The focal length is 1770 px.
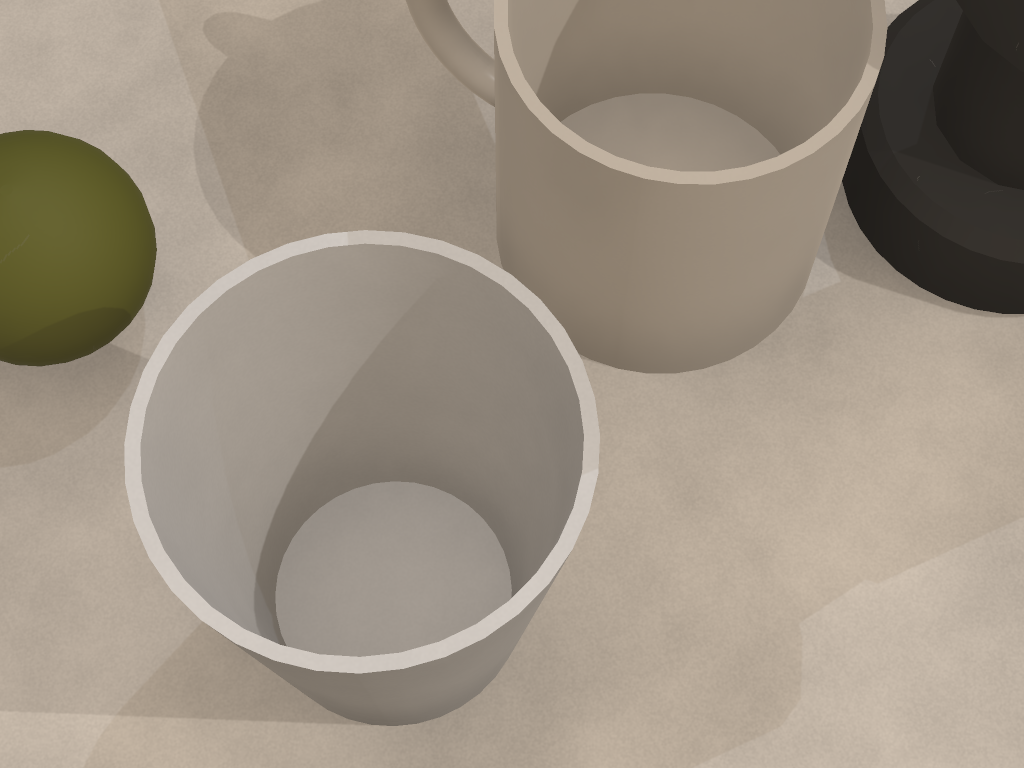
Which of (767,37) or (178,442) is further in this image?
(767,37)

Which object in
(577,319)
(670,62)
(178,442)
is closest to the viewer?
(178,442)

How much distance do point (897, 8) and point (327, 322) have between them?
0.692 feet

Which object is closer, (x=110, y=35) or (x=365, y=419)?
(x=365, y=419)

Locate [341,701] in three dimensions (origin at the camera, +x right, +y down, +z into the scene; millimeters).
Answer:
(-35, 65, 366)

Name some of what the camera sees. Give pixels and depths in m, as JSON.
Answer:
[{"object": "ball", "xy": [68, 248], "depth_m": 0.404}]

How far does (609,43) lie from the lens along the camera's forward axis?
0.450 m

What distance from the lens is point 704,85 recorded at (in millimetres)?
467

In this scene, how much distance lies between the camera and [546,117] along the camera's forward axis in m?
0.366

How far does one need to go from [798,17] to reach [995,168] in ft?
0.196

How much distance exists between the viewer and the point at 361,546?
424mm

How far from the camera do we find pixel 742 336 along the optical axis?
438 millimetres

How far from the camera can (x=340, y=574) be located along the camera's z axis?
0.422 metres

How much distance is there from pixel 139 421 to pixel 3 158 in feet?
0.352

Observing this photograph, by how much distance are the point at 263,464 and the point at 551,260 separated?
8.2 cm

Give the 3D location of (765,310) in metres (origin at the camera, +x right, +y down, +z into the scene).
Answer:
(0.061, -0.018, 0.430)

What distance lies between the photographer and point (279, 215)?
0.465 m

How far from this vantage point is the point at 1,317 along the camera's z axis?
40.7 cm
